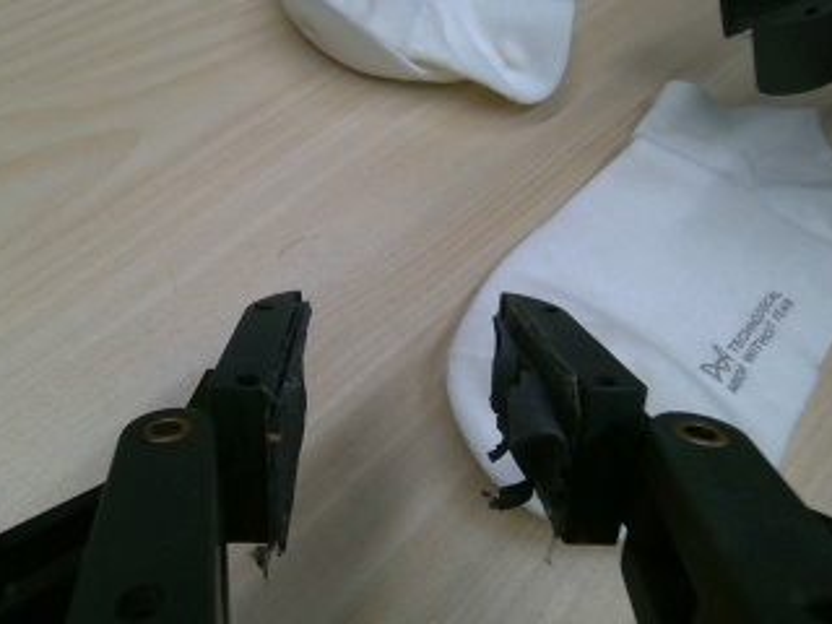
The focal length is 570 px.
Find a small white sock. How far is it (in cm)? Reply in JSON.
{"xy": [716, 253], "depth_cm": 17.1}
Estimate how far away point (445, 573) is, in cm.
11.7
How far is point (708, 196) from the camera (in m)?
0.18
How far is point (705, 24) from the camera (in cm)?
23.5
